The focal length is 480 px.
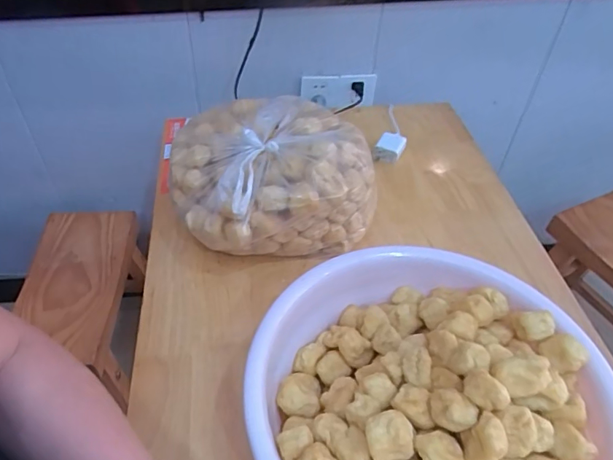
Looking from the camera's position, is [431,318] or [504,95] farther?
[504,95]

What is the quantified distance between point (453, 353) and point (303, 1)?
0.862m

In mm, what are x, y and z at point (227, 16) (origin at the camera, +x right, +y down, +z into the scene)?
(-169, -451, 1007)

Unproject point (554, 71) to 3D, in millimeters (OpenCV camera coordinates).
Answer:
(674, -432, 1370)

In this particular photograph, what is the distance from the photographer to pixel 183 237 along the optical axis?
0.738 m

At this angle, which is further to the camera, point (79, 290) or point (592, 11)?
point (592, 11)

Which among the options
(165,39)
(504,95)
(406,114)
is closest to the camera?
(165,39)

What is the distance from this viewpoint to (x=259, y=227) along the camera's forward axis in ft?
2.062

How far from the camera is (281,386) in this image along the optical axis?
49.2 centimetres

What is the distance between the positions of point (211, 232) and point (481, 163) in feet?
1.973

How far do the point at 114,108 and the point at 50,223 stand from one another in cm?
33.4

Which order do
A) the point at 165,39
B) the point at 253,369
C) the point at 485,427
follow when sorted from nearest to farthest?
the point at 485,427 → the point at 253,369 → the point at 165,39

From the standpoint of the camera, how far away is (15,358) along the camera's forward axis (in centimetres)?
29.4

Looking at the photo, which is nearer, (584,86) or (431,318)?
(431,318)

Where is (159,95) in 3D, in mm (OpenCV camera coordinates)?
(-335, -306, 1072)

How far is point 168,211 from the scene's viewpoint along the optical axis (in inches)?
30.37

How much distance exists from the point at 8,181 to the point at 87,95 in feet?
1.165

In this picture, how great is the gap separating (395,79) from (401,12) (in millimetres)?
165

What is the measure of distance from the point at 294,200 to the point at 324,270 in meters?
0.114

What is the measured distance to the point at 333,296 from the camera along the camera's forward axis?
0.573 metres

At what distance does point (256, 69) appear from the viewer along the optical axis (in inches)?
42.77

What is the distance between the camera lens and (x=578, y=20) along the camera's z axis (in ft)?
4.202

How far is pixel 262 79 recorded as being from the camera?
3.677ft
